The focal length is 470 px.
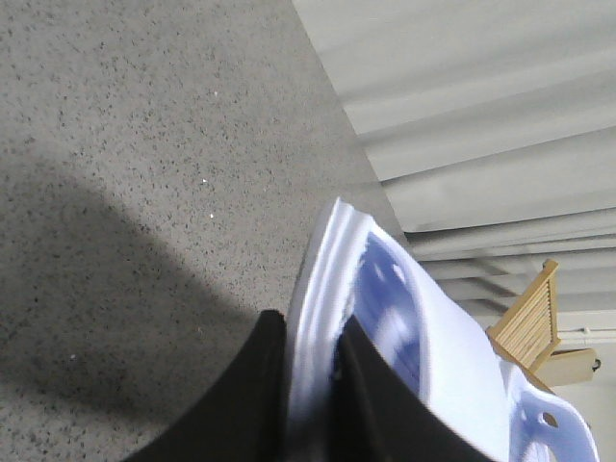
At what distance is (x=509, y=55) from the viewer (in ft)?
2.035

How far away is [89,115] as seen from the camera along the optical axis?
0.269 m

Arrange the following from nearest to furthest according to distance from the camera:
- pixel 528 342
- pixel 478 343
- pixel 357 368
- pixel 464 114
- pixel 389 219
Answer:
pixel 357 368, pixel 478 343, pixel 464 114, pixel 389 219, pixel 528 342

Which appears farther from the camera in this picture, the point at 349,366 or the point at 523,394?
the point at 523,394

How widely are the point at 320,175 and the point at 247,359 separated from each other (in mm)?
505

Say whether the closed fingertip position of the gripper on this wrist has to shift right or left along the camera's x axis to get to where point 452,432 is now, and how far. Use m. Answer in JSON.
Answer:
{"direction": "right", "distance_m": 0.021}

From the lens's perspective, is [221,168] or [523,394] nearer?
[523,394]

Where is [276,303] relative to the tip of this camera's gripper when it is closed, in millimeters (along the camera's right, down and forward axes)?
(-29, 52, 325)

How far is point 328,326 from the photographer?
0.099 metres

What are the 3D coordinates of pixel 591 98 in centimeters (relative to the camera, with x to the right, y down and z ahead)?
(39.2, -15.7, 66.4)

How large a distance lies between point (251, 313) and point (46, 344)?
0.188 metres

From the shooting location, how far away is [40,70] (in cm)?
24.4

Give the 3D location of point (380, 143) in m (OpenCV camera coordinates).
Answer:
(0.120, -0.113, 0.791)

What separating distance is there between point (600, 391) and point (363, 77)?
1.565m

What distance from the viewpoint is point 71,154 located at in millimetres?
255

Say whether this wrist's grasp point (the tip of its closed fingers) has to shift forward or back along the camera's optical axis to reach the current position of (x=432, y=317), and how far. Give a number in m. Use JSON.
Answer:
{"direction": "forward", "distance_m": 0.023}

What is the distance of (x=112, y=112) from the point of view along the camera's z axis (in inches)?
11.23

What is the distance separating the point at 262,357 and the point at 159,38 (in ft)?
0.994

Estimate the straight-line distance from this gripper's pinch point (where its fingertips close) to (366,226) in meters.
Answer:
0.034

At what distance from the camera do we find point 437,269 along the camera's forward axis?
113.4 cm

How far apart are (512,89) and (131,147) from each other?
0.533 meters

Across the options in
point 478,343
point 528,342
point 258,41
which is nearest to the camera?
point 478,343

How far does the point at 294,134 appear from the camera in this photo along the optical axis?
0.526 metres

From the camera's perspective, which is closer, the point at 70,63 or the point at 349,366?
the point at 349,366

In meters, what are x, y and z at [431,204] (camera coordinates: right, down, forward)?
(0.234, -0.014, 0.901)

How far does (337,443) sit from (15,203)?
7.82 inches

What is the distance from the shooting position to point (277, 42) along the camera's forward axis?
1.692ft
